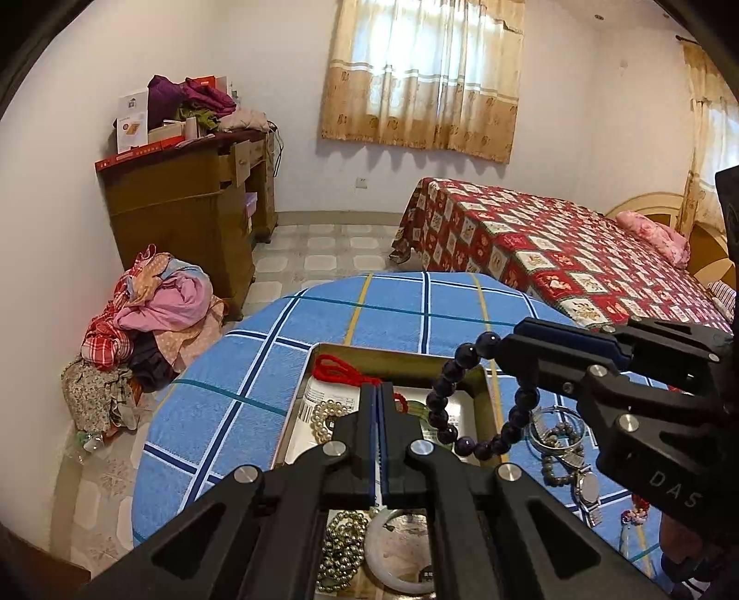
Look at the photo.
<question>How far back from the lens is the blue plaid cloth at 276,369? Tell me briefly.</question>
<answer>The depth is 252 mm.</answer>
<question>How far back from the lens is the bed at 554,258? Tell me briefly.</question>
<answer>The depth is 572 mm.</answer>
<question>How far back from the lens is the wooden desk at 184,203? Tell me briefly.</question>
<answer>The depth is 823 mm.</answer>
<question>How far back from the lens is the open rectangular tin at 407,357? Tell me briefly.</question>
<answer>The depth is 235 mm.</answer>
<question>How far back from the lens is the surface at 261,454? Tell me briefly.</question>
<answer>The depth is 185 mm.</answer>
<question>How far back from the lens is the surface at 328,225? Tell me briefly.</question>
<answer>The depth is 2142 mm.</answer>
<question>Camera-to-surface at 367,168 range? Tell me briefly.</question>
<answer>It's 1921 mm away.</answer>
<question>distance camera the surface at 338,553
Tell me briefly.</question>
<answer>Around 130 mm.</answer>
